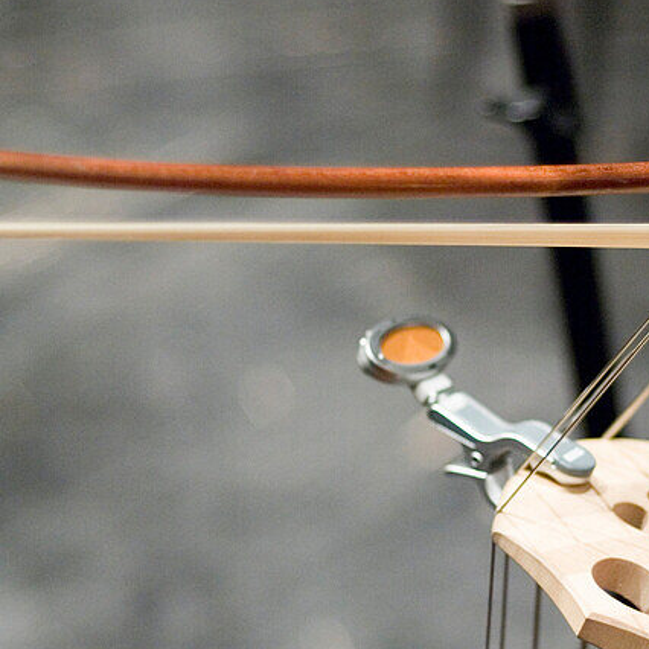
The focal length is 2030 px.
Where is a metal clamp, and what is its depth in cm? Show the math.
Pixel: (465, 410)
Endpoints: (367, 331), (581, 483)
Apparent size = √((581 − 367)² + (483 − 331)²) = 262 px
Actual size ≈ 6.4 cm
Distance = focal length × actual size ÷ apparent size = 2030 × 6.4 ÷ 262 = 49.6 cm
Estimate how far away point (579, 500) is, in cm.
45.9
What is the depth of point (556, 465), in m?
0.459
